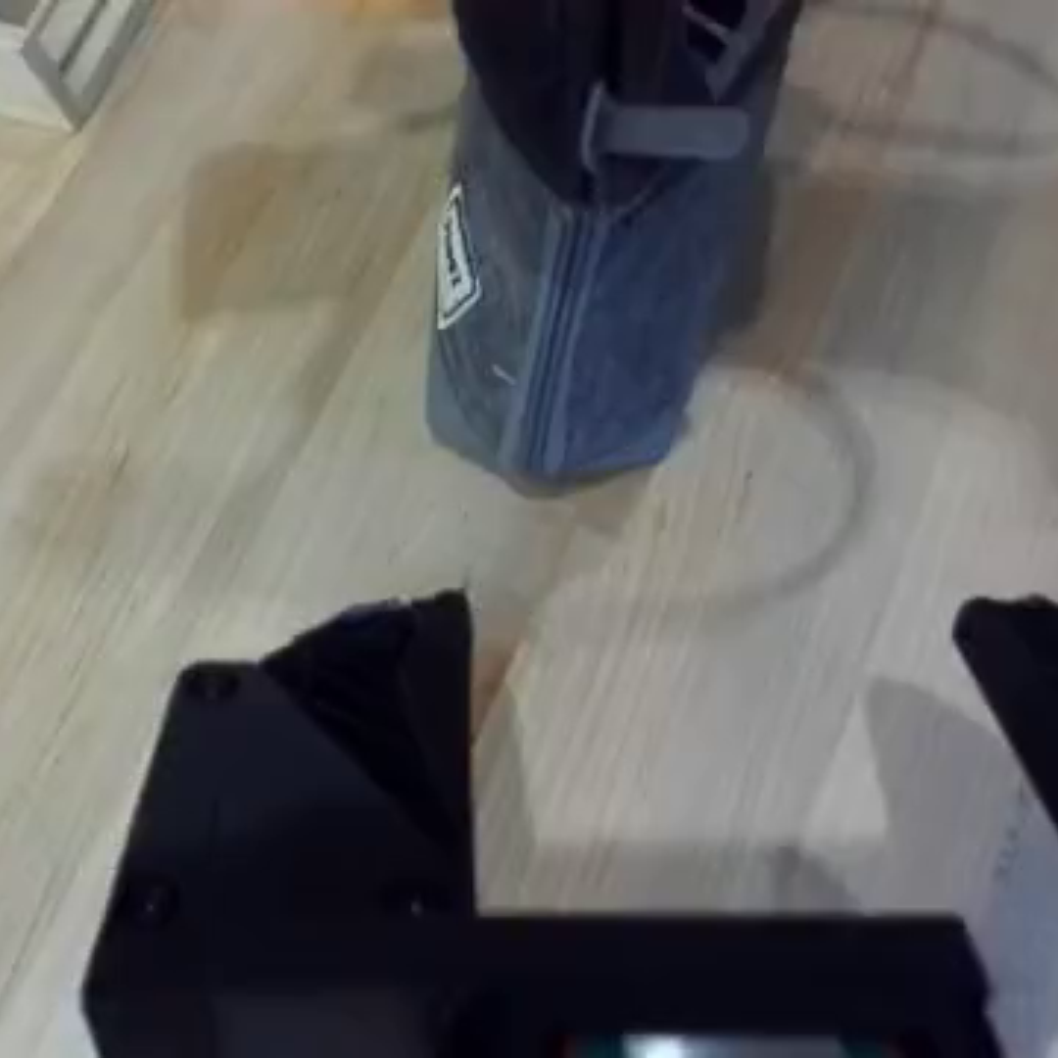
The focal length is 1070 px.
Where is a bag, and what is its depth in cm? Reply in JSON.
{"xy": [603, 171], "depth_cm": 21.9}
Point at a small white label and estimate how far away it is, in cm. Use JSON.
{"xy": [459, 289], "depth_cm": 30.0}
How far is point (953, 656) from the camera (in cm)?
29.2
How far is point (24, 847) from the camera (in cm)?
31.2
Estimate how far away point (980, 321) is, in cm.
32.5
